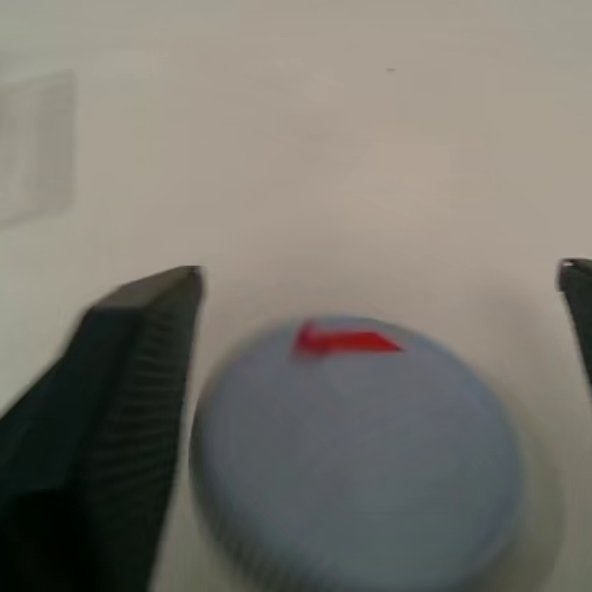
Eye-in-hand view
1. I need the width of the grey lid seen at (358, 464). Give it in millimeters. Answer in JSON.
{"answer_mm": 45}
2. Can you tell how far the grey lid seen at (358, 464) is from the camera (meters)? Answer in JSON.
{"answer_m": 0.080}
